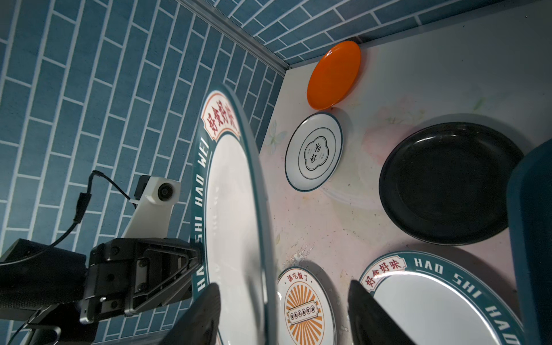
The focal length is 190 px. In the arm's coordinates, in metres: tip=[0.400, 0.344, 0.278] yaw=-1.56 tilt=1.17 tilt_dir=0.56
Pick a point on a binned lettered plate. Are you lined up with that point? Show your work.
Binned lettered plate: at (445, 308)
Spot straight below the gripper: (436, 282)
Gap right in the image: about 0.002 m
Gap up in the image: about -0.027 m
Image right, in the arm's axes = (cos(yaw), sin(yaw)) = (cos(-1.56), sin(-1.56)) = (0.011, -1.000)
Image up, in the arm's axes = (-sin(yaw), cos(yaw)) = (1.000, 0.011)
Move = gap right * image right + gap up * image up = 0.002 * (0.011, -1.000) + (-0.027) * (1.000, 0.011) = (-0.027, -0.002) m
Target = tip + move = (0.400, 0.344) + (-0.027, -0.002) = (0.373, 0.342) m
Distance to move = sqrt((-0.027)^2 + (-0.002)^2) = 0.027 m
Lined up (within 0.02 m)? 0.027 >= 0.02, so no
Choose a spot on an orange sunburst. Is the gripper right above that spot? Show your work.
Orange sunburst: at (302, 307)
Spot straight below the gripper: (436, 282)
Gap right in the image: about -0.249 m
Gap up in the image: about -0.046 m
Image right, in the arm's axes = (cos(yaw), sin(yaw)) = (cos(-1.56), sin(-1.56)) = (0.011, -1.000)
Image up, in the arm's axes = (-sin(yaw), cos(yaw)) = (1.000, 0.011)
Move = gap right * image right + gap up * image up = -0.249 * (0.011, -1.000) + (-0.046) * (1.000, 0.011) = (-0.049, 0.248) m
Target = tip + move = (0.400, 0.344) + (-0.049, 0.248) = (0.351, 0.592) m
Distance to move = sqrt((-0.049)^2 + 0.248^2) = 0.253 m
Lined up (within 0.02 m)? 0.253 >= 0.02, so no
